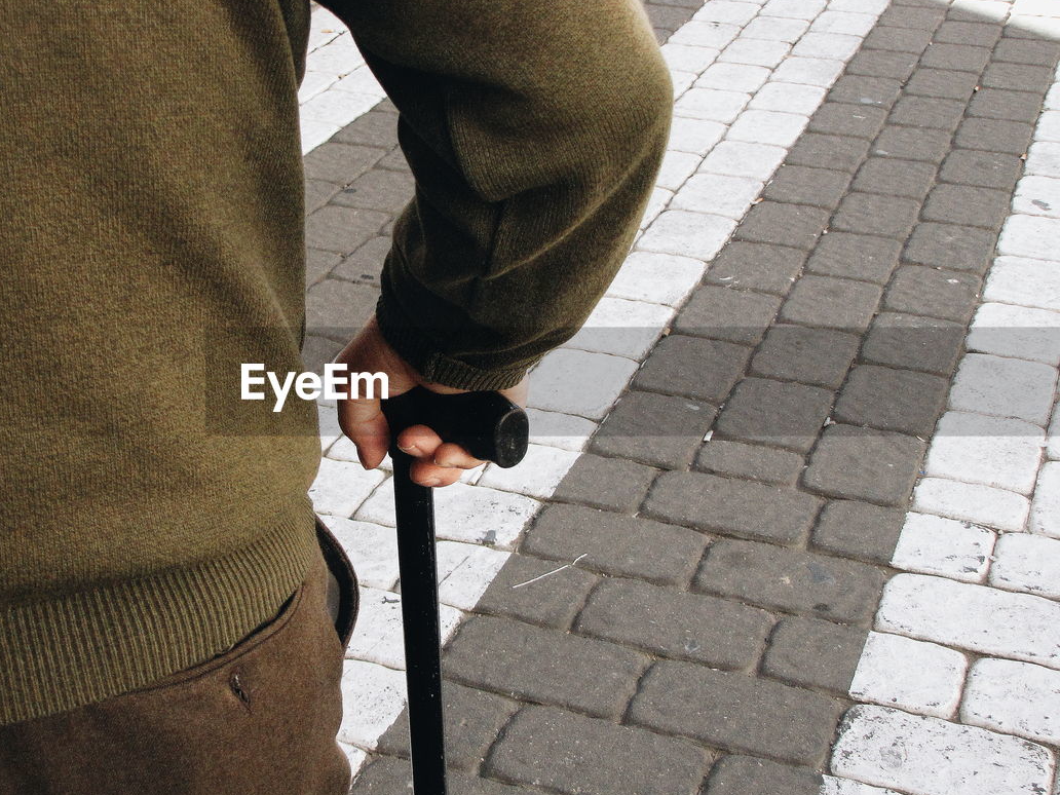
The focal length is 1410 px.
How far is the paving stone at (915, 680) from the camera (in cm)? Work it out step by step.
Opposite edges: (858, 663), (961, 686)
Actual size ≈ 23.6 cm
Apparent size = √((961 − 858)² + (686 − 663)²) = 106 px
Distance from the camera = focal length × actual size / apparent size = 1410 × 23.6 / 106 = 313.9 cm
